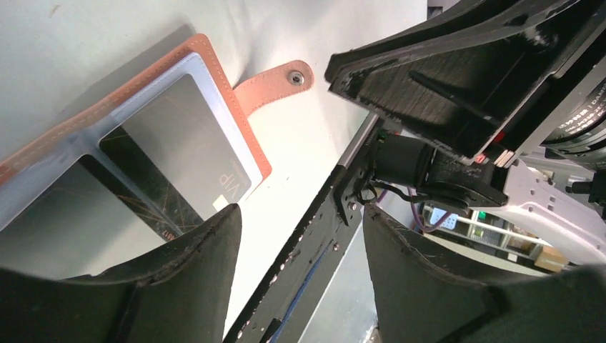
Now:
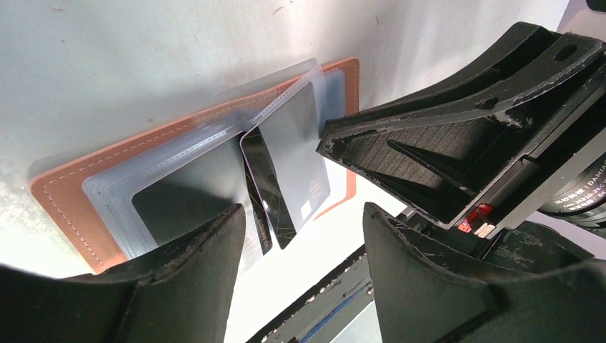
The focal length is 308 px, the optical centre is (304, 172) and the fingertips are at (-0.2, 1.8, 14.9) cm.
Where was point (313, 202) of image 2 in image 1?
[229, 195]
